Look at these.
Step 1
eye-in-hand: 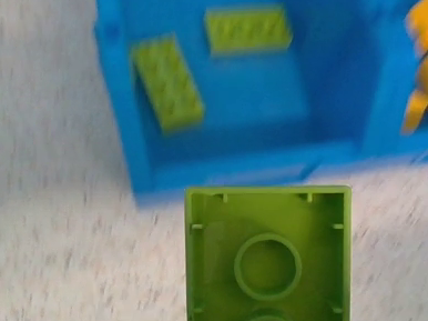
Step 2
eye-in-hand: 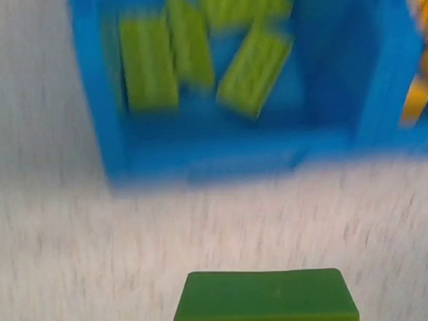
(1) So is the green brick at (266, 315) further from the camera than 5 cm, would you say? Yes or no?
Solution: yes
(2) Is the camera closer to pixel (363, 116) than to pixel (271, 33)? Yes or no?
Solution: yes
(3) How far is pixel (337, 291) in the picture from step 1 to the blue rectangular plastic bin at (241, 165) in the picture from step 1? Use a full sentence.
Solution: Taking depth into account, pixel (337, 291) in the picture from step 1 and the blue rectangular plastic bin at (241, 165) in the picture from step 1 are 17.8 cm apart.
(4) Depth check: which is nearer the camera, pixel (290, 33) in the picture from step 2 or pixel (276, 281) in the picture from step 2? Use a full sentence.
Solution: Depth-wise, of pixel (290, 33) in the picture from step 2 and pixel (276, 281) in the picture from step 2, the nearer is pixel (276, 281) in the picture from step 2.
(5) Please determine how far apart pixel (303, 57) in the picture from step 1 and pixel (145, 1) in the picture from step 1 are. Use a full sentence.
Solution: The distance from pixel (303, 57) in the picture from step 1 to pixel (145, 1) in the picture from step 1 is 13.1 cm.
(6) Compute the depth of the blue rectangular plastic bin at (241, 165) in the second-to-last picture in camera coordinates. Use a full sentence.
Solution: The blue rectangular plastic bin at (241, 165) in the second-to-last picture is at a depth of 25.7 cm.
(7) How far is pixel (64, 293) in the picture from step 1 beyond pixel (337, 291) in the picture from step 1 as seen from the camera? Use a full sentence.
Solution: The camera's distance to pixel (64, 293) in the picture from step 1 is greater than its distance to pixel (337, 291) in the picture from step 1 by 19.5 cm.
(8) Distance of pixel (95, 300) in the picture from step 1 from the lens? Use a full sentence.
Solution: In camera coordinates, pixel (95, 300) in the picture from step 1 has a depth of 27.6 cm.
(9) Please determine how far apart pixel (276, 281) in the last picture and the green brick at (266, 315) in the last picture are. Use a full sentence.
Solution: A straight line from pixel (276, 281) in the last picture to the green brick at (266, 315) in the last picture would be 1.3 cm long.
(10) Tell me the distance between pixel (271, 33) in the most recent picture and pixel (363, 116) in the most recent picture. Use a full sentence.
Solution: Between pixel (271, 33) in the most recent picture and pixel (363, 116) in the most recent picture, the distance is 11.0 cm.
